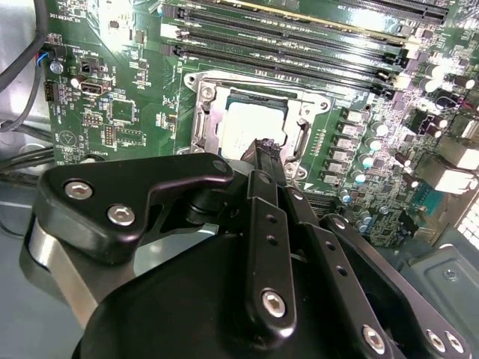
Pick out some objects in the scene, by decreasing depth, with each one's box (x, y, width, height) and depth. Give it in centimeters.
black cable: [0, 172, 39, 16]; 25.0 cm
black cable: [0, 156, 55, 17]; 23.5 cm
black cable: [0, 147, 54, 22]; 23.4 cm
black cable: [0, 121, 52, 21]; 22.9 cm
green motherboard: [43, 0, 436, 246]; 20.6 cm
black cable: [0, 0, 49, 93]; 16.8 cm
black cable: [0, 64, 41, 69]; 16.4 cm

